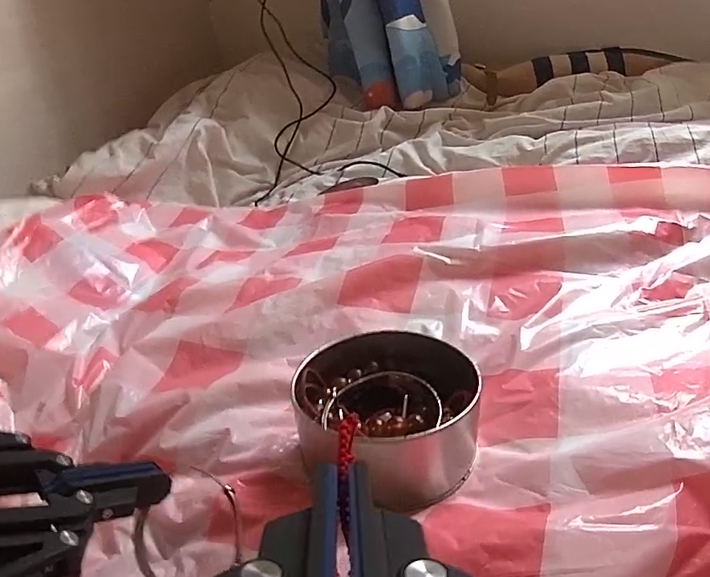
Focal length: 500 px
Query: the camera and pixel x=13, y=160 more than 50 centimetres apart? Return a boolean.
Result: true
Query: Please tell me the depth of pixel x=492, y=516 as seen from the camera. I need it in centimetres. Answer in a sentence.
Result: The camera sees pixel x=492, y=516 at a depth of 19.2 centimetres.
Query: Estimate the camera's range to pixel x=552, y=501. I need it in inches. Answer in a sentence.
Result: The distance between the lens and pixel x=552, y=501 is 7.6 inches.
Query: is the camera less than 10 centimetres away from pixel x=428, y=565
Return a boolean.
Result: true
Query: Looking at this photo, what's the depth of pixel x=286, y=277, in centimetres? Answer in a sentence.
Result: The camera is separated from pixel x=286, y=277 by 44.3 centimetres.
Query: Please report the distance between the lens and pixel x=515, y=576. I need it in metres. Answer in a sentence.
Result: The camera sees pixel x=515, y=576 at a depth of 0.158 metres.
